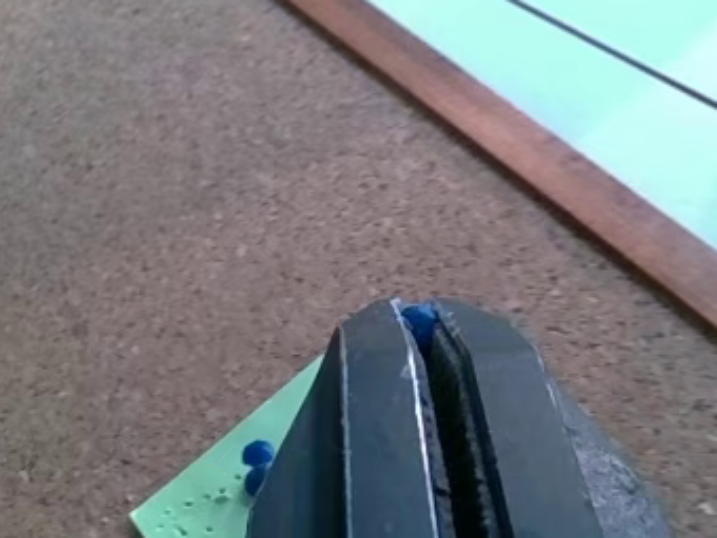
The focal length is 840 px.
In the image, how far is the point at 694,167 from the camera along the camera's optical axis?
0.230 meters

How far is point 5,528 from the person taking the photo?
17.0 centimetres

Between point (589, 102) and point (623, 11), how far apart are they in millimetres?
46

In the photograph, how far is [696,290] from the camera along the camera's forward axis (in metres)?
0.196

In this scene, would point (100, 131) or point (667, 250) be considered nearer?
point (667, 250)

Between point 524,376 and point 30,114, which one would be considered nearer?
point 524,376

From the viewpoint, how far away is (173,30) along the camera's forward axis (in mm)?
263

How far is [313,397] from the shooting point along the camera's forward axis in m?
0.077

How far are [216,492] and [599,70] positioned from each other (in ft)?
0.557

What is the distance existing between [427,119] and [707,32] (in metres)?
0.100

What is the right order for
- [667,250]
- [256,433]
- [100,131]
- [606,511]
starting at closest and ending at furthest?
[606,511] → [256,433] → [667,250] → [100,131]

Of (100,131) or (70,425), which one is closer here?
(70,425)

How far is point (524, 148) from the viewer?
0.736 ft

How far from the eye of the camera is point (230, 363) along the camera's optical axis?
192 millimetres

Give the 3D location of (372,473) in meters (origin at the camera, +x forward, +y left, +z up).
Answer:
(0.066, -0.001, -0.016)

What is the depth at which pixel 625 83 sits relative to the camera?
25.1 centimetres

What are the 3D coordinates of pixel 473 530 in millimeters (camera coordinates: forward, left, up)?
(65, -9, -21)

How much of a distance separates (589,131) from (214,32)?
0.119m

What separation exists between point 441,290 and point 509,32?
0.342ft

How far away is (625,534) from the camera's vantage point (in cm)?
6.4

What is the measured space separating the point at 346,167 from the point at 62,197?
7.8 centimetres

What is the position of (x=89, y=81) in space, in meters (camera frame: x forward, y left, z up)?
(0.250, 0.082, 0.057)

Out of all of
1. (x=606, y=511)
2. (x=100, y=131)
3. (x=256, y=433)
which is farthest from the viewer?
(x=100, y=131)
